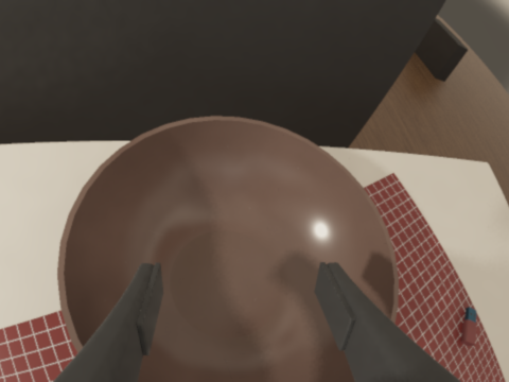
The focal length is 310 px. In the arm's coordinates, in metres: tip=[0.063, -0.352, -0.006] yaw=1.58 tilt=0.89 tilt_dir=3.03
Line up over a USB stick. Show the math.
USB stick: at (469, 327)
Going straight down, the gripper lands at: (219, 302)
Offset right in the picture ≈ 0.198 m
Offset up in the picture ≈ -0.035 m
Picture right, in the arm's axes = (cos(yaw), sin(yaw)) = (cos(1.58), sin(1.58)) = (-0.009, 1.000)
Picture up, in the arm's axes = (-sin(yaw), cos(yaw)) = (-1.000, -0.009)
Move = offset right × picture right + offset up × picture up = 0.198 × (-0.009, 1.000) + (-0.035) × (-1.000, -0.009) = (0.033, 0.198) m
New position = tip + move = (0.063, -0.352) + (0.033, 0.198) = (0.096, -0.154) m
Distance to move = √(0.033² + 0.198²) = 0.201 m
Lined up to begin with (within 0.02 m)? 0.201 ≥ 0.02, so no
